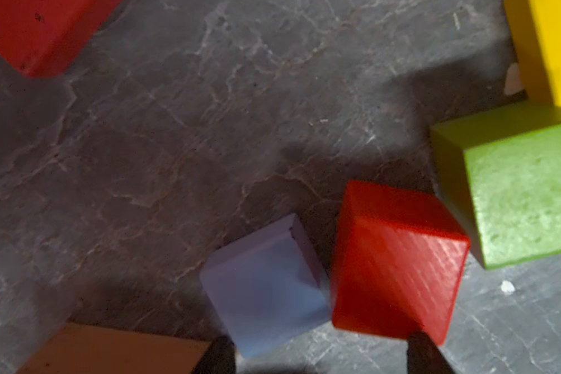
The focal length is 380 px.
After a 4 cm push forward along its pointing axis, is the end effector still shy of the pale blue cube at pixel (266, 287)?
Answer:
no
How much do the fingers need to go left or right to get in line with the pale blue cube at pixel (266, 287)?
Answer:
left 1.6 cm
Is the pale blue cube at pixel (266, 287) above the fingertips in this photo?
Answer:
yes
